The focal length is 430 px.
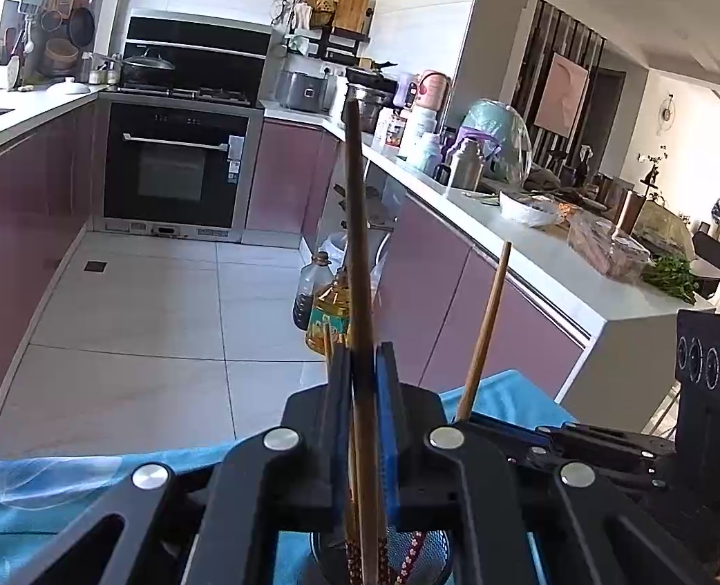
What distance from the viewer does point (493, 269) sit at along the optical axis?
3.113 feet

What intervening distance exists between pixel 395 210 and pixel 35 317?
1.480 metres

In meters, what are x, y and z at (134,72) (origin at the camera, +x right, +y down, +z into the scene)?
(-1.256, -1.178, 1.876)

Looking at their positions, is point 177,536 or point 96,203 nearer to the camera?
point 177,536

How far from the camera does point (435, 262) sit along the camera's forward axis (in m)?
1.183

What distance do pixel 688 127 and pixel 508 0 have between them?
12.406 feet

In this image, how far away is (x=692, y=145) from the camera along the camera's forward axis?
3581mm

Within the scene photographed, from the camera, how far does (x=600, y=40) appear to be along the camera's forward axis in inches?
123.83

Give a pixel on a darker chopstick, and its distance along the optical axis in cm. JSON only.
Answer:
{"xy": [356, 230], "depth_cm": 12.3}

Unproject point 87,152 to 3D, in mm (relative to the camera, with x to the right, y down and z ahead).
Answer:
(-1419, -688, 1787)

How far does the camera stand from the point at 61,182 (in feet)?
4.873

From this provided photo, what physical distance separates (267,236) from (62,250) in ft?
3.922

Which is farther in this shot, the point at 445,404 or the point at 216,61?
the point at 216,61

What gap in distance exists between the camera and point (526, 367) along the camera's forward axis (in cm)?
82.8

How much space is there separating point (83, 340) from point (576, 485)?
171.2 cm

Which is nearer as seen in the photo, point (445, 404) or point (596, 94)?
point (445, 404)

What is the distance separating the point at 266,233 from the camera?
2.451 meters

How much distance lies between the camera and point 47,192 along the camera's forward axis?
4.315 ft
